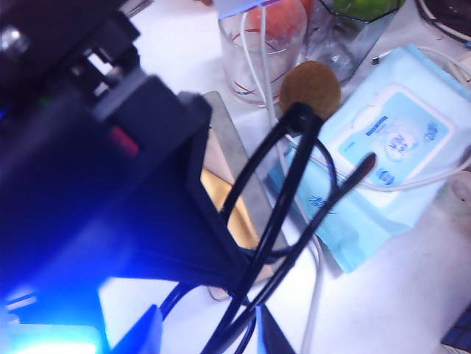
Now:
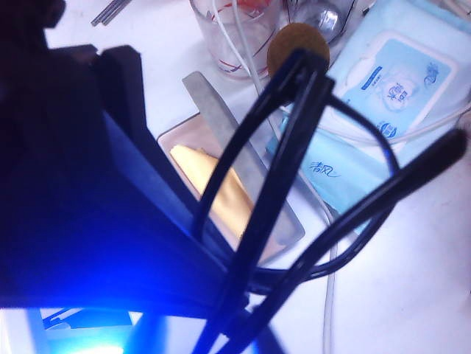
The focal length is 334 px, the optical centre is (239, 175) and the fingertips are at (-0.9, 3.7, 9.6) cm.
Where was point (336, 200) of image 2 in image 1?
[329, 236]
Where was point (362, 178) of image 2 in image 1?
[357, 219]
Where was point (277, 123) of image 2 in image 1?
[283, 151]
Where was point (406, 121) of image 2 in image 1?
[403, 172]
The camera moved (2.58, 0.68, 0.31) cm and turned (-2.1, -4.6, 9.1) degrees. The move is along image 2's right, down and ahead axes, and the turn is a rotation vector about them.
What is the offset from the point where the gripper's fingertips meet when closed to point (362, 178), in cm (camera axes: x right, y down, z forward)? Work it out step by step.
Match in image 1: (357, 219)
Lens distortion: small
Without the rotation = (357, 219) rotated by (2.1, 4.6, -9.1) degrees = (392, 186)
Disparity in x = 392 - 362 = 30 px
Pixels from centre = 392 - 239 = 153 px
Depth = (focal length · move right - pixels from centre · move ahead) / disparity = (334 · 2.58 - 153 · 0.31) / 30 = (861.72 - 47.43) / 30 = 814.29 / 30 = 27.1 cm
Right of the camera = (x - centre x) · depth / focal length = (362 - 239) · 27.1 / 334 = 10.0 cm
Down from the camera = (y - centre y) · depth / focal length = (178 - 175) · 27.1 / 334 = 0.2 cm
Offset = (right, down, depth) - fingertips = (10.0, 0.2, 27.1) - (-0.9, 3.7, 9.6) = (10.9, -3.5, 17.5) cm
If I closed now, would that point be between the fingertips? no
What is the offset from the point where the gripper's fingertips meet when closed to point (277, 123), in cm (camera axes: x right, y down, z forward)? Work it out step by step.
Match in image 1: (283, 151)
Lens distortion: small
Without the rotation = (283, 151) rotated by (2.1, 4.6, -9.1) degrees = (305, 129)
Disparity in x = 305 - 277 = 28 px
Pixels from centre = 305 - 239 = 66 px
Depth = (focal length · move right - pixels from centre · move ahead) / disparity = (334 · 2.58 - 66 · 0.31) / 28 = (861.72 - 20.46) / 28 = 841.26 / 28 = 30.0 cm
Right of the camera = (x - centre x) · depth / focal length = (277 - 239) · 30.0 / 334 = 3.4 cm
Down from the camera = (y - centre y) · depth / focal length = (123 - 175) · 30.0 / 334 = -4.7 cm
Offset = (right, down, depth) - fingertips = (3.4, -4.7, 30.0) - (-0.9, 3.7, 9.6) = (4.3, -8.4, 20.4) cm
If I closed now, would that point be between the fingertips? no
